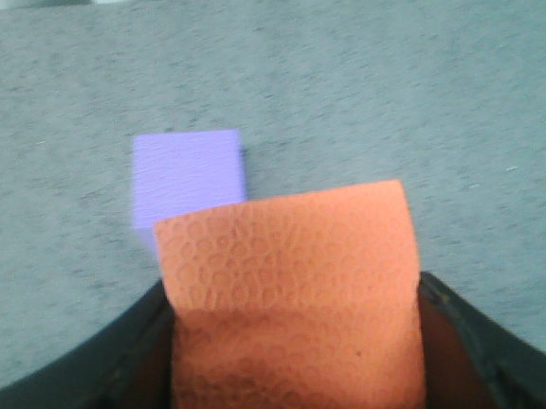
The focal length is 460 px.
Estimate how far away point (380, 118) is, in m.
0.357
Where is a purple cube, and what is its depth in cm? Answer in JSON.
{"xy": [187, 171], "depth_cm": 26.4}
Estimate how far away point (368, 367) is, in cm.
9.6
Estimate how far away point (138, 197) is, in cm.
25.6
